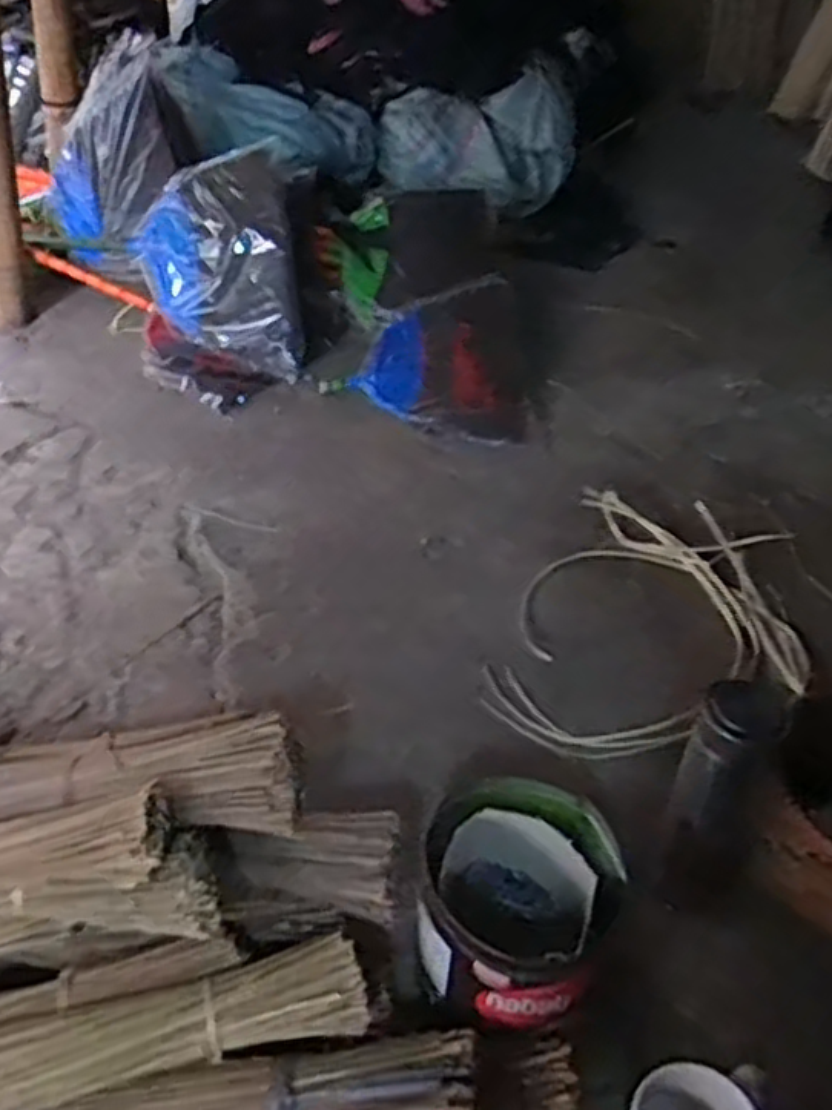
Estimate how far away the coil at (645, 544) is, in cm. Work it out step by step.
Edges: (483, 668), (814, 668)
Real span ≈ 36.3 cm
Span in pixels = 814 - 483 = 331 px
Focal length ≈ 1000 px
Distance from the camera = focal length * real span / span in pixels = 1000 * 36.3 / 331 = 109.7 cm
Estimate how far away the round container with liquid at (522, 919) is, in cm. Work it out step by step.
Edges: (521, 777), (521, 1030)
Real span ≈ 19.3 cm
Span in pixels = 1030 - 777 = 253 px
Distance from the camera = focal length * real span / span in pixels = 1000 * 19.3 / 253 = 76.3 cm
